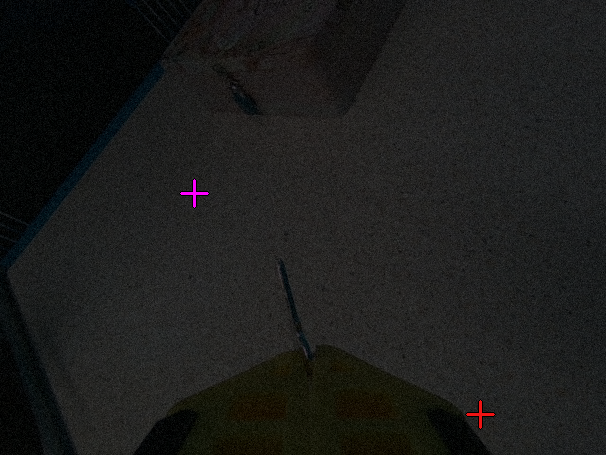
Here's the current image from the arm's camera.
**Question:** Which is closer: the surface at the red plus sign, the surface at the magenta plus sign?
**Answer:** The surface at the red plus sign.

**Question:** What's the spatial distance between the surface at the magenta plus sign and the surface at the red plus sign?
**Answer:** 362 mm.

